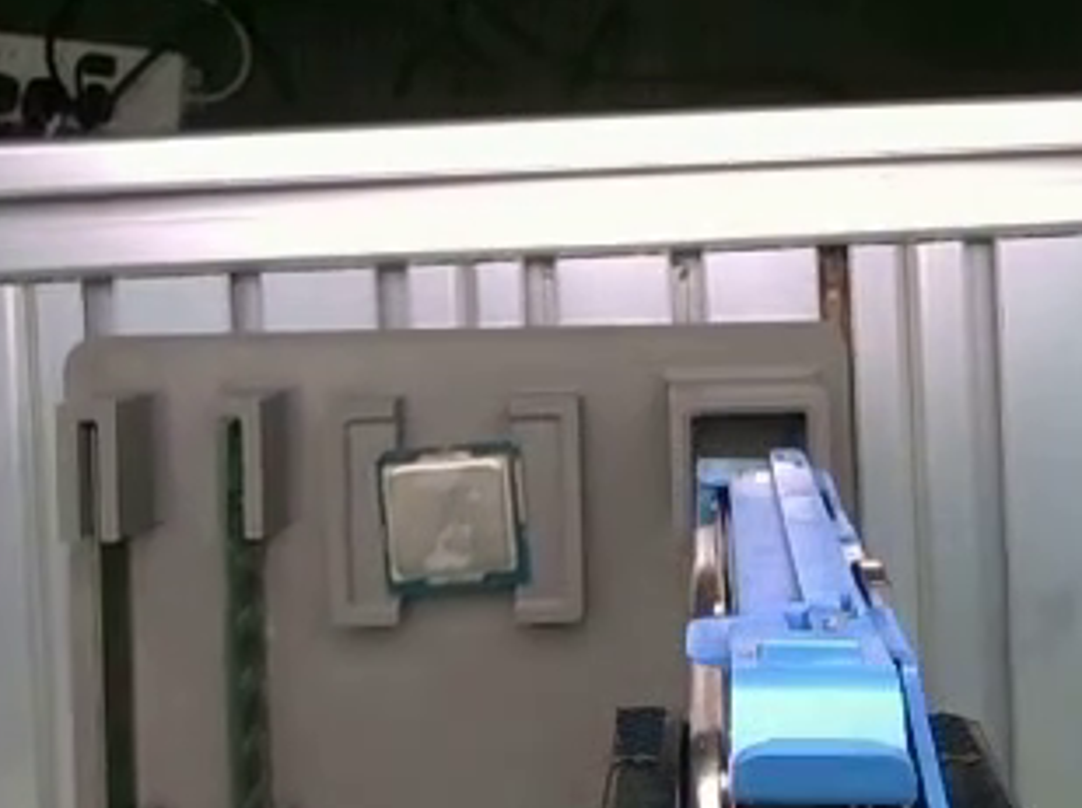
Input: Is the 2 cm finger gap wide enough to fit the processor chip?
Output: No.
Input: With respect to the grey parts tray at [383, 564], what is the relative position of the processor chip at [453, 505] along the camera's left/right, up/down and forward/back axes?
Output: 1.9 cm to the right, 1.6 cm up and 0.3 cm back.
